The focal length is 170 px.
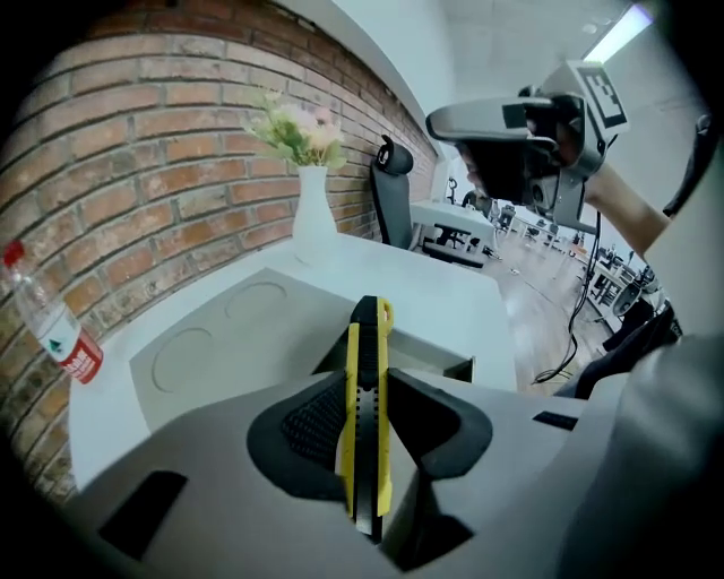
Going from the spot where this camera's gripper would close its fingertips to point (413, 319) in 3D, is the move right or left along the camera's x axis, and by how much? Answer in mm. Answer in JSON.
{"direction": "right", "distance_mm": 76}

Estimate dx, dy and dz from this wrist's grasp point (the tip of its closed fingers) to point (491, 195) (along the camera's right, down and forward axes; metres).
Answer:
(0.119, -0.146, 0.023)

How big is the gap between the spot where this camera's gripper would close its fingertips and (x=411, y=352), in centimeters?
13.4

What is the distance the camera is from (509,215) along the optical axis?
3.928 m

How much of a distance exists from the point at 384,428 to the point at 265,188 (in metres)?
0.508

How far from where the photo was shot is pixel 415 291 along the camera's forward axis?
1.110ft

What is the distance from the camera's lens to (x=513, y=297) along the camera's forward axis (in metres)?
2.047

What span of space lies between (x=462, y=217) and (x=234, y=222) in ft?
5.170

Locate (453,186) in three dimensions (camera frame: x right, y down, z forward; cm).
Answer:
(153.3, -175.2, 244.8)

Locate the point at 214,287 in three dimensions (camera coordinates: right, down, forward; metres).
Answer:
(-0.296, -0.002, 0.279)

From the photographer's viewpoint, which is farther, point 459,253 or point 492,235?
point 492,235

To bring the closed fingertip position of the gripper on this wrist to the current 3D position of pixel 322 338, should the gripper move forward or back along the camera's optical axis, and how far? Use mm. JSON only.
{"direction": "forward", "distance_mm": 50}

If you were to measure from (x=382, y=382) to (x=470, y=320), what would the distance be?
0.258m

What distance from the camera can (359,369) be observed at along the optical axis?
0.342ft

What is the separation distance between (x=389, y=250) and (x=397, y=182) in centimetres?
54.4

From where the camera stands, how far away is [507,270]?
2.763 metres

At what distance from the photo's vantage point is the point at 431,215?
4.467 feet

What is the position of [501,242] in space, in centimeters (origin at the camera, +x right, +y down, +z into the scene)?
(396.4, -132.5, 400.2)

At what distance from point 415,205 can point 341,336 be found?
4.988 feet

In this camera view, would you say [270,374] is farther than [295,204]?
No

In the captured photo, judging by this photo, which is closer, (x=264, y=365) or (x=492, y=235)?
(x=264, y=365)

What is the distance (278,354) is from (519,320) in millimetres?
2559

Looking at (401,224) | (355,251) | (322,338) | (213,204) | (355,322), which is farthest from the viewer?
(401,224)

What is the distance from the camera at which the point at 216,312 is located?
0.166 metres

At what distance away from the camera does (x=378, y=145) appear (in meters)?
0.712

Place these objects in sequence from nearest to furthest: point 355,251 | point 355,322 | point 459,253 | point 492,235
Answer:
point 355,322 → point 355,251 → point 459,253 → point 492,235

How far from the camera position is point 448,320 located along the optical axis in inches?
10.91
